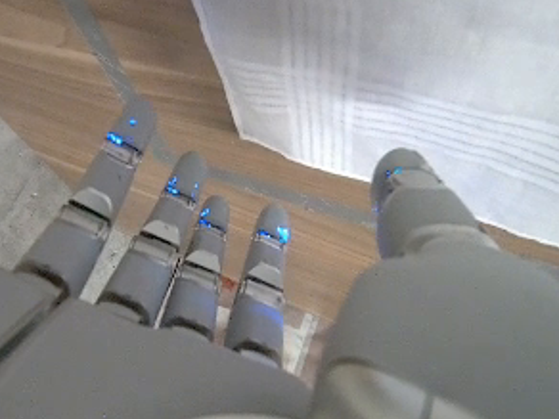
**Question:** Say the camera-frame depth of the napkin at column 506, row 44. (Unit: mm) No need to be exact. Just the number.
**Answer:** 153

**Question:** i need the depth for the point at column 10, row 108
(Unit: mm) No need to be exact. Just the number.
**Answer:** 333

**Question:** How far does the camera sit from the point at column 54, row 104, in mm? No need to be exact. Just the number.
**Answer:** 297

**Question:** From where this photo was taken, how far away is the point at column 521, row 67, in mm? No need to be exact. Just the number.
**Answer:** 158

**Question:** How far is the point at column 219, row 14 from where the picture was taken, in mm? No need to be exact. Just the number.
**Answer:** 177

